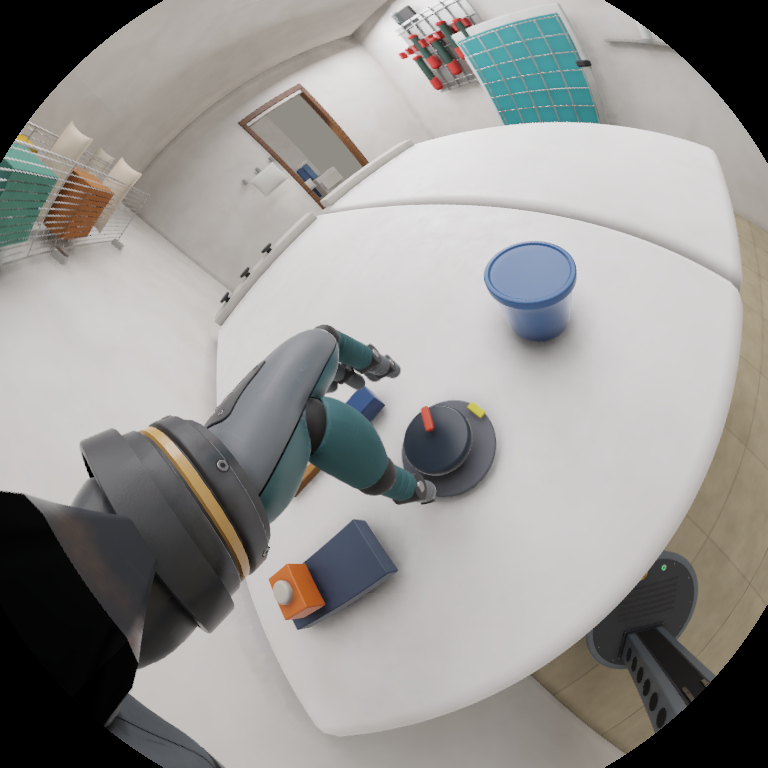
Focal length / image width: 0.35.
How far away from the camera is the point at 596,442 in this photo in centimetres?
18.4

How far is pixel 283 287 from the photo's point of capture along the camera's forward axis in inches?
33.37

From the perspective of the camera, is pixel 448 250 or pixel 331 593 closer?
pixel 331 593

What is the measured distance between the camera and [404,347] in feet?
1.233

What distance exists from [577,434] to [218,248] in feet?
11.055

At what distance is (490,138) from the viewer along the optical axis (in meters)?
0.666

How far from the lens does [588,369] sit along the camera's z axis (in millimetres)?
216

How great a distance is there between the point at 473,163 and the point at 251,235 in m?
2.806

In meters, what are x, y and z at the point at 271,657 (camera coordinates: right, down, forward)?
(-0.196, 0.477, 0.257)

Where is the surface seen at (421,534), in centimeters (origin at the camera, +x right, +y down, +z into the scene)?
(3.8, 15.2, 23.8)

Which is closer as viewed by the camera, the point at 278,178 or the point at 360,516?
the point at 360,516

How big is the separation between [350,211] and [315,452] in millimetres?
1095

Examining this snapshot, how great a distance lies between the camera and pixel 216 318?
1.177m

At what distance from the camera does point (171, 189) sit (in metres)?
1.659

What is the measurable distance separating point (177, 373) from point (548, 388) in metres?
1.048

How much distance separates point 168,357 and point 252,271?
652 millimetres

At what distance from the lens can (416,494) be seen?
0.459 ft

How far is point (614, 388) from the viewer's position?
19.2 centimetres

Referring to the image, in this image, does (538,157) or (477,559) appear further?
(538,157)

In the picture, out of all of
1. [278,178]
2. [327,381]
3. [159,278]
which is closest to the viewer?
[327,381]

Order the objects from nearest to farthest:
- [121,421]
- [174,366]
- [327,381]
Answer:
1. [327,381]
2. [121,421]
3. [174,366]

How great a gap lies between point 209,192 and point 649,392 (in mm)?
3497

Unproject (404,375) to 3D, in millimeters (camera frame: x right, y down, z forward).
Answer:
(27, -11, 351)
